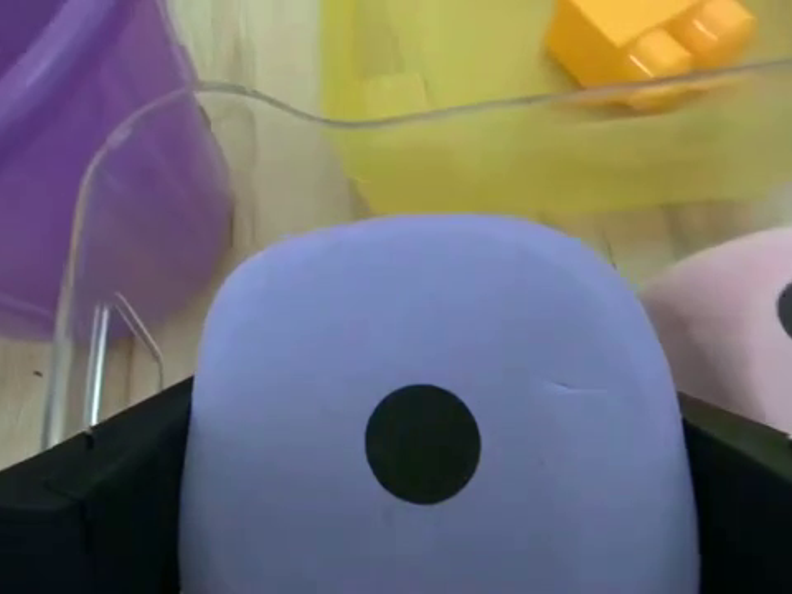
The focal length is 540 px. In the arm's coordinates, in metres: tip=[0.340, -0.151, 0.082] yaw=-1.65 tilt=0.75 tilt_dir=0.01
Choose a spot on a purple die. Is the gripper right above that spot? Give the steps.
Purple die: pixel (431, 438)
Where the gripper would land: (421, 390)
Error right in the picture ≈ 0.001 m
Error up in the picture ≈ -0.014 m
Picture right, in the arm's axes = (cos(yaw), sin(yaw)) = (cos(-1.65), sin(-1.65)) = (-0.079, -0.997)
Picture up, in the arm's axes = (-sin(yaw), cos(yaw)) = (0.997, -0.079)
Move = error right × picture right + error up × picture up = 0.001 × (-0.079, -0.997) + (-0.014) × (0.997, -0.079) = (-0.014, 0.000) m
Target = tip + move = (0.340, -0.151) + (-0.014, 0.000) = (0.326, -0.151) m
Length of the move = √((-0.014)² + 0.000²) = 0.014 m
Lined up (within 0.02 m)? 0.014 < 0.02, so yes
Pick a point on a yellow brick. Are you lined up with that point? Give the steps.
Yellow brick: pixel (652, 33)
Where the gripper would land: (421, 390)
Error right in the picture ≈ 0.095 m
Error up in the picture ≈ 0.151 m
Picture right, in the arm's axes = (cos(yaw), sin(yaw)) = (cos(-1.65), sin(-1.65)) = (-0.079, -0.997)
Picture up, in the arm's axes = (-sin(yaw), cos(yaw)) = (0.997, -0.079)
Move = error right × picture right + error up × picture up = 0.095 × (-0.079, -0.997) + 0.151 × (0.997, -0.079) = (0.143, -0.107) m
Target = tip + move = (0.340, -0.151) + (0.143, -0.107) = (0.483, -0.258) m
Length of the move = √(0.143² + (-0.107)²) = 0.179 m
Lined up (within 0.02 m)? 0.179 ≥ 0.02, so no
